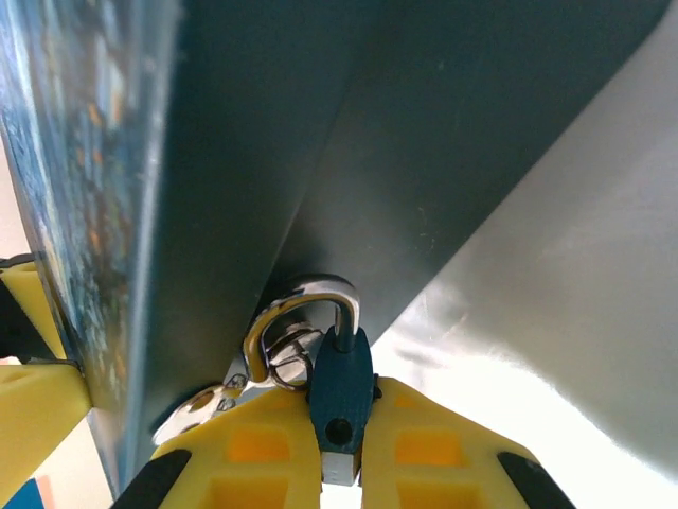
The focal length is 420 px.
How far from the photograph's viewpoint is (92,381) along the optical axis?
0.368 feet

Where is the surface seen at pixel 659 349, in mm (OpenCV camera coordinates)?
(57, 17, 72)

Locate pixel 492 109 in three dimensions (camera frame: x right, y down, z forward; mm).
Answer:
(23, -21, 61)

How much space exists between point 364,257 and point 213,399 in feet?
0.140

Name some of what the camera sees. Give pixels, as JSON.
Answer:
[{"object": "small metal ring", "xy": [284, 355]}, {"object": "box", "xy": [318, 138]}]

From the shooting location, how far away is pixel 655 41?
0.208 feet

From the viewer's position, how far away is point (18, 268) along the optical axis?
0.185 meters

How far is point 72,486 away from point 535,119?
2.807 ft

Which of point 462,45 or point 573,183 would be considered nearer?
point 462,45

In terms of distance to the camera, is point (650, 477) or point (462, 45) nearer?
point (462, 45)

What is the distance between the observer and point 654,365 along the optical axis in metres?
0.073

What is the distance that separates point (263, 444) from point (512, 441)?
0.041m

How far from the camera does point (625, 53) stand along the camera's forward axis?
6.5 centimetres

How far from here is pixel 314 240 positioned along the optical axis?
0.220ft

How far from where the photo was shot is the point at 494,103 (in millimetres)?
60

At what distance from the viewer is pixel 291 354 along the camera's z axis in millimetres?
88
